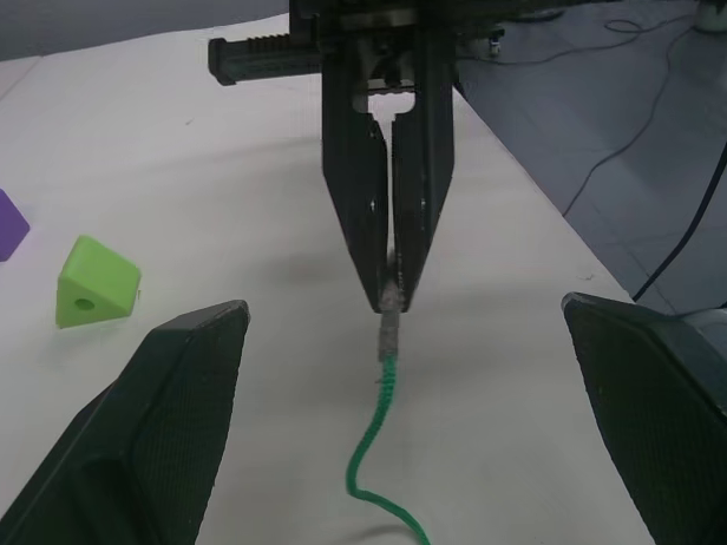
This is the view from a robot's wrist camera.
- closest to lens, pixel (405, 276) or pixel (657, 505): pixel (657, 505)
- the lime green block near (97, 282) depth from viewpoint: 19.7cm
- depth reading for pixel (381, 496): 13.7cm
